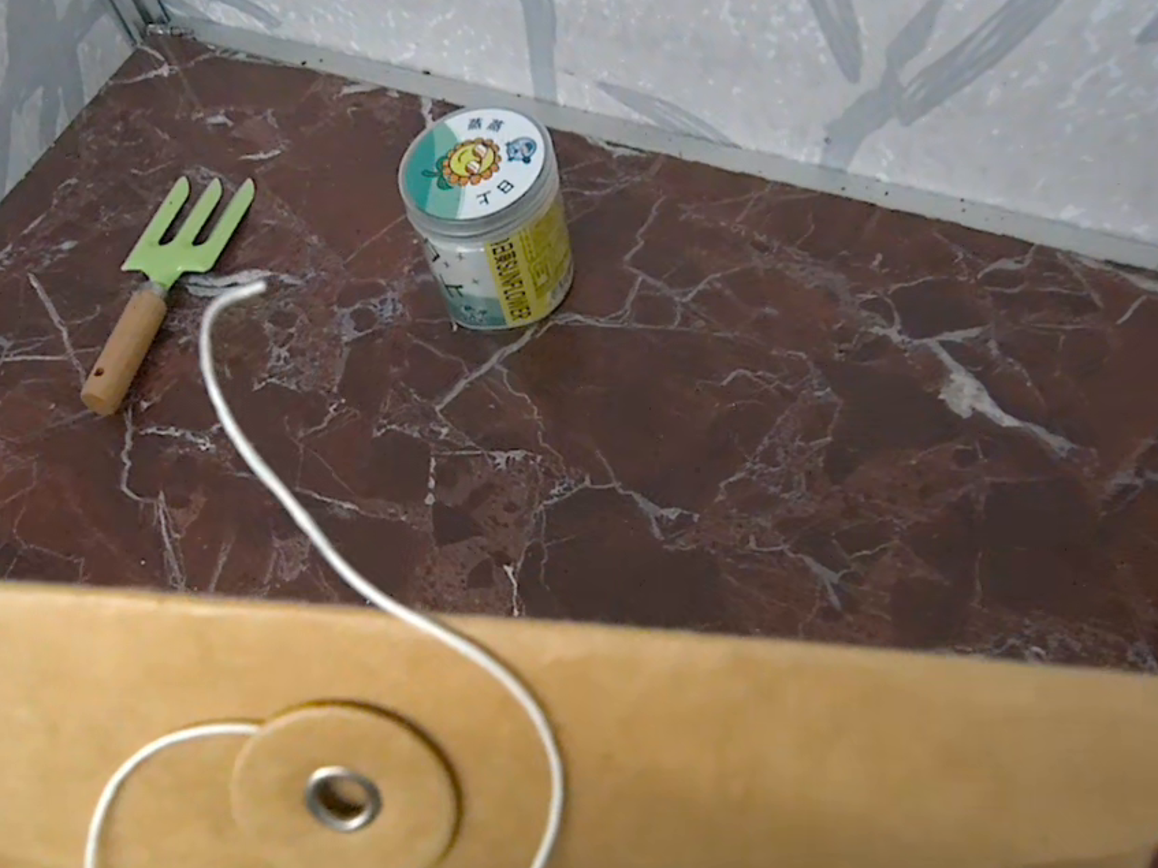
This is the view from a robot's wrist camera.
Width across the small labelled jar located at (480, 164), please. Use cm. Use a full sentence.
The true width of the small labelled jar located at (480, 164) is 8 cm.
hey which is further back, the small labelled jar located at (480, 164) or the brown kraft-paper file bag located at (863, 837)
Use a full sentence.
Between the small labelled jar located at (480, 164) and the brown kraft-paper file bag located at (863, 837), the one lying at greater depth is the small labelled jar.
